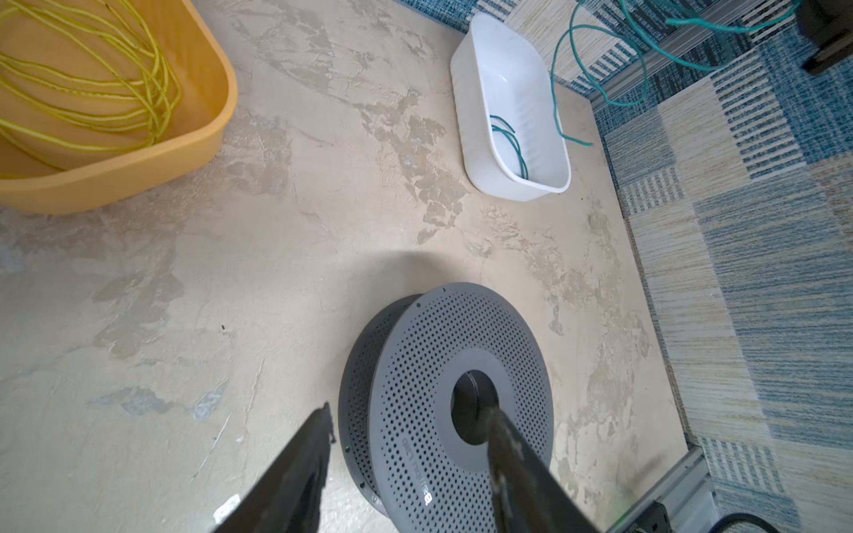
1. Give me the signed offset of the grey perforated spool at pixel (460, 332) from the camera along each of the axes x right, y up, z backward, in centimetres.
4.4, -6.1, -26.2
